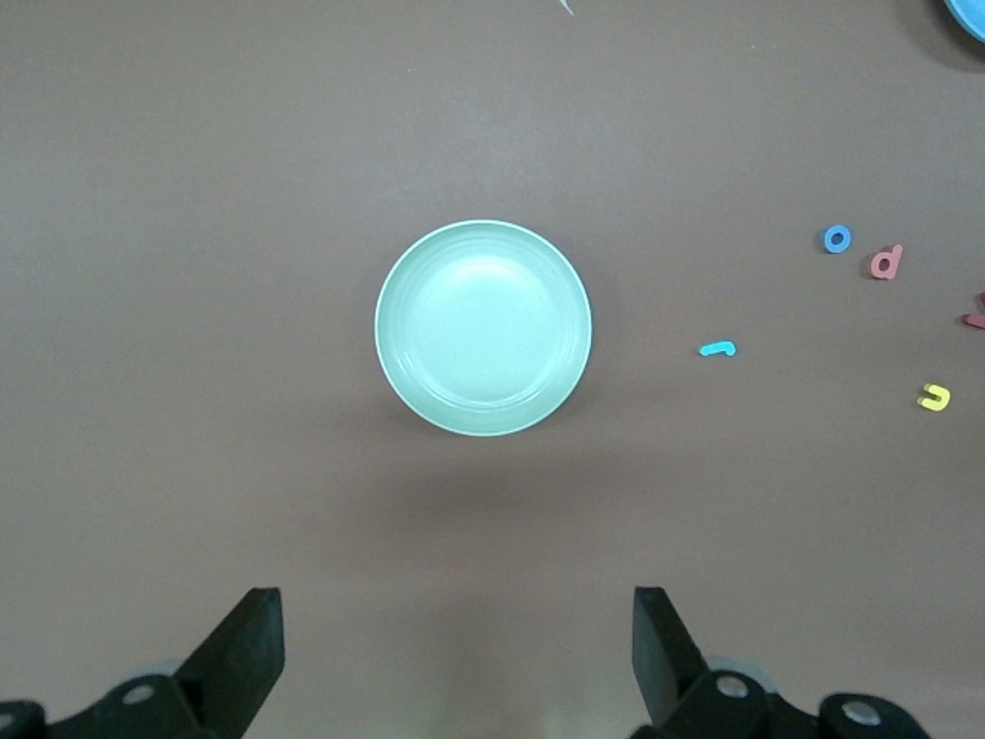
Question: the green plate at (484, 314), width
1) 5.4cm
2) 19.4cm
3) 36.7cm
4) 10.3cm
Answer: 2

